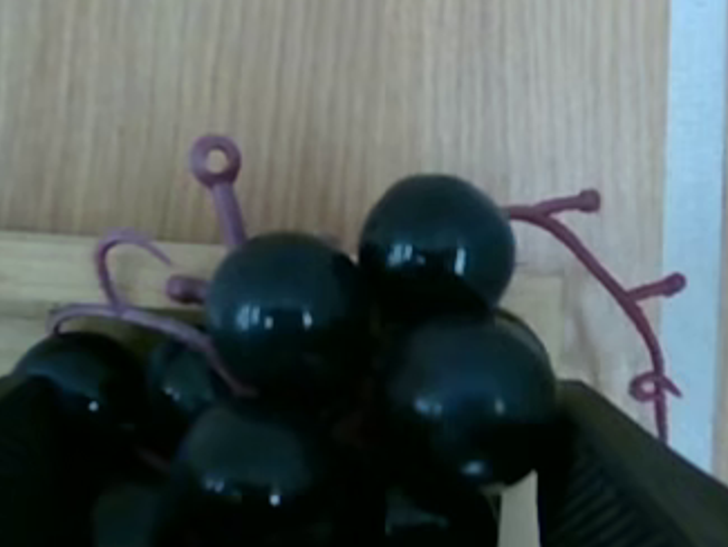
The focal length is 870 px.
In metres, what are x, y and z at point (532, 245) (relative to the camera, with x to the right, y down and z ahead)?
(0.030, -0.005, 0.156)

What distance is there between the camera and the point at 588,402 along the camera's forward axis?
10.5cm

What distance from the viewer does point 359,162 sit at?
0.151 m

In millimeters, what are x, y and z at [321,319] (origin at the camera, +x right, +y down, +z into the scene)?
(-5, 5, 101)

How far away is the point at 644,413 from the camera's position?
0.531ft

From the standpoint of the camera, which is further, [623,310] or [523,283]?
[623,310]

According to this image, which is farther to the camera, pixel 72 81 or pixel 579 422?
pixel 72 81

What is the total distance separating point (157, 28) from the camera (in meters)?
0.144

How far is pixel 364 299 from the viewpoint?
0.104 meters

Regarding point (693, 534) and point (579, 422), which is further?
point (579, 422)

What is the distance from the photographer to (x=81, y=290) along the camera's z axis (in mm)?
123

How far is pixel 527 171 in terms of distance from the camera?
6.10 inches

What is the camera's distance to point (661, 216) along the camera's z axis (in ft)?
0.522

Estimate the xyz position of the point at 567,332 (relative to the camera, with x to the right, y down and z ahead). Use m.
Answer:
(0.037, 0.011, 0.158)

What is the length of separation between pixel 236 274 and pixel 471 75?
0.069 m

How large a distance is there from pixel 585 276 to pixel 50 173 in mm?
95

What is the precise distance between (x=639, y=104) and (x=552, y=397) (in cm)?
7.7

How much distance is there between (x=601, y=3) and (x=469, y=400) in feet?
0.300

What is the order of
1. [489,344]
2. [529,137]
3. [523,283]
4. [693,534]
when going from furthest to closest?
[529,137], [523,283], [489,344], [693,534]

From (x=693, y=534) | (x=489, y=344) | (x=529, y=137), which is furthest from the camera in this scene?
(x=529, y=137)

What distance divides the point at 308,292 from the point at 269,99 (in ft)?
0.188

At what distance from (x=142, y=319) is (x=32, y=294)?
16 mm

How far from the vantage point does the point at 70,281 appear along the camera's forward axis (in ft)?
0.404
